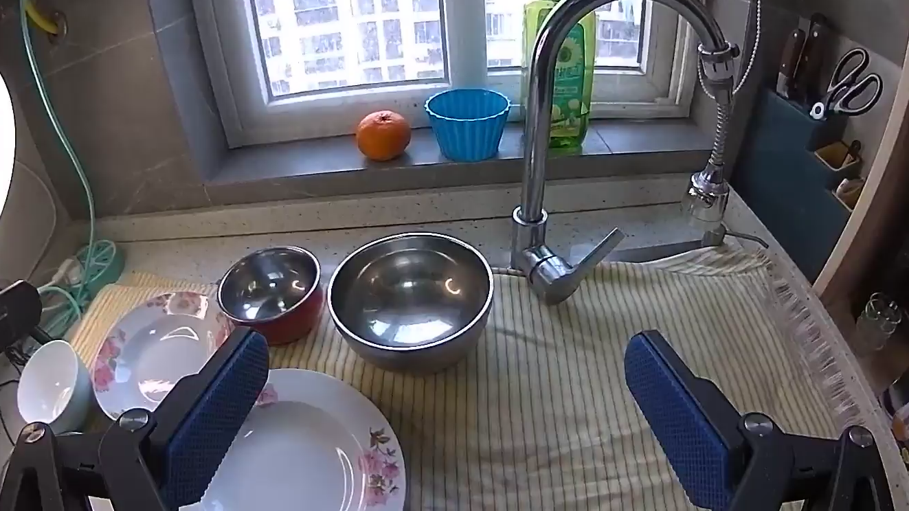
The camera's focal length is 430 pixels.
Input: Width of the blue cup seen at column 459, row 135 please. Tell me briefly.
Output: Something like 3.6 inches.
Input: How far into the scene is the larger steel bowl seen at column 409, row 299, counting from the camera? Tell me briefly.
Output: Roughly 15.6 inches.
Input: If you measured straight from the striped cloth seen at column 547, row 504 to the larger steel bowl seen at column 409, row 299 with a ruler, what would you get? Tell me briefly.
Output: Straight line: 8.8 inches.
